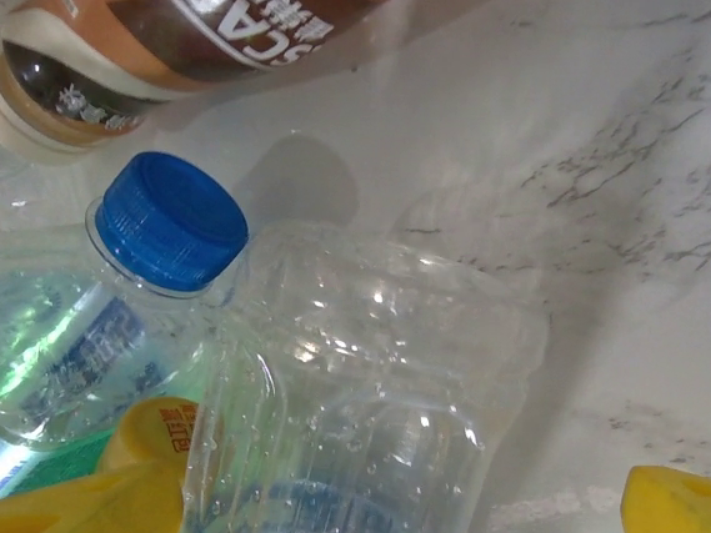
To bring the jaws onto the copper-brown bottle located at x=186, y=35 vertically in the wrist view, the gripper should travel 8.0 cm up.
